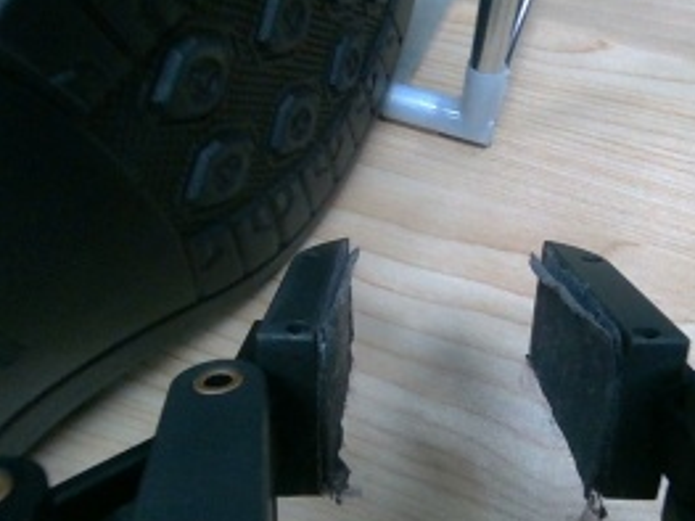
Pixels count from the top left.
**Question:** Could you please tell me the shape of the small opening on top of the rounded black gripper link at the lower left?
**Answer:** It is round, though it looks oval from this angle.

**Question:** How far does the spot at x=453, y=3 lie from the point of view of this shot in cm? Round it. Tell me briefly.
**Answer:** 23 centimeters or so.

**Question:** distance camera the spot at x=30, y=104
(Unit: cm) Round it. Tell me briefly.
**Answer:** Approximately 8 centimeters.

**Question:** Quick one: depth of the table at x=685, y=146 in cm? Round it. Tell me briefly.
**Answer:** It's about 19 centimeters away.

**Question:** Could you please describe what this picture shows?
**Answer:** A black two-fingered gripper is open above a light wood-grain surface, with the dark, patterned sole of a shoe on the left and part of a shiny metal rack-like object at the top.

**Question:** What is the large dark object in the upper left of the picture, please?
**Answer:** The sole of a shoe

